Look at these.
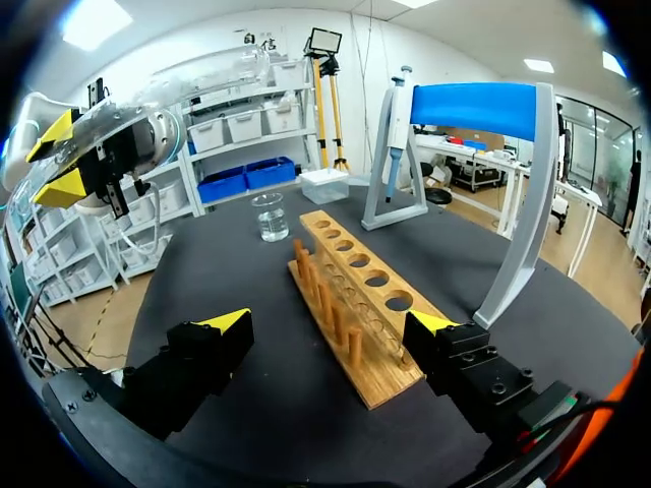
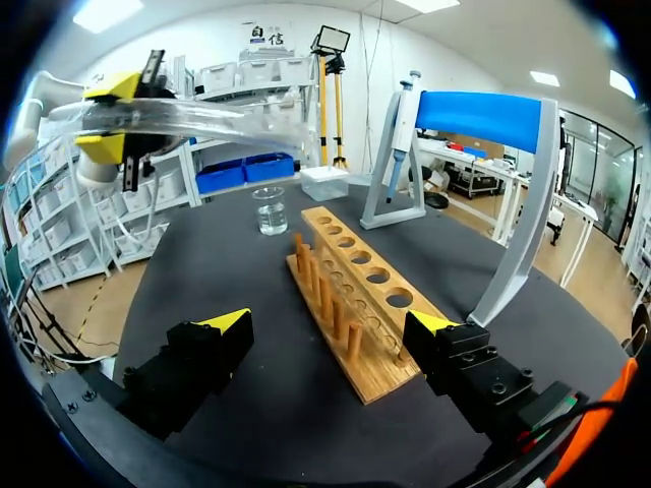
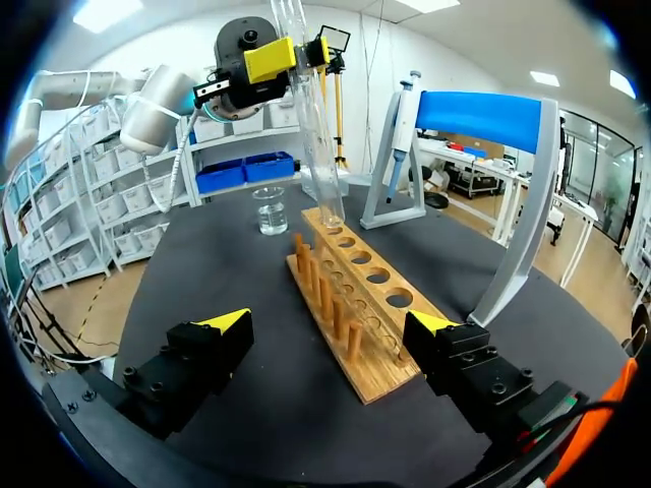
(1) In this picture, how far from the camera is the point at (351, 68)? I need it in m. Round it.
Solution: 1.9 m
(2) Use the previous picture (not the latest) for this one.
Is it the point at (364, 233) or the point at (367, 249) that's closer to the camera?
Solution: the point at (367, 249)
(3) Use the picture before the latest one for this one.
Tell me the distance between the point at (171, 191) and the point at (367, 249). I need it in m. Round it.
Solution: 1.9 m
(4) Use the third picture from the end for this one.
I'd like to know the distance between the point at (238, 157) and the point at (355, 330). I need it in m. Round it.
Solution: 2.3 m
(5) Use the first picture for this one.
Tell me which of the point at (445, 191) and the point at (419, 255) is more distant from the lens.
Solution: the point at (445, 191)
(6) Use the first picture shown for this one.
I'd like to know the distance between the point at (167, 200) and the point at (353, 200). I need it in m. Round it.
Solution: 1.7 m
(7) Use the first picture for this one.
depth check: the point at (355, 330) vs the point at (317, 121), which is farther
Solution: the point at (317, 121)
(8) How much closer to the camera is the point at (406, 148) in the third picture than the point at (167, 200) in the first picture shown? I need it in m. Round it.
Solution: 1.1 m
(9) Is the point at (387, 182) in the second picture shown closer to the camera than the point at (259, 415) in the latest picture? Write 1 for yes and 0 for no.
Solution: 0
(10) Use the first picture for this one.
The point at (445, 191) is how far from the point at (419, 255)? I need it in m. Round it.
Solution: 1.7 m
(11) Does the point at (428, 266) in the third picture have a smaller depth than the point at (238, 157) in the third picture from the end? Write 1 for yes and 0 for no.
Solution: 1
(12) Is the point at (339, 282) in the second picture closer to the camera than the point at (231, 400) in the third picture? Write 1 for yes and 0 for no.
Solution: 0
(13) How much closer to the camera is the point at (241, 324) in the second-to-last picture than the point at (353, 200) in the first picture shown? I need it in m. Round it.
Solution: 0.5 m
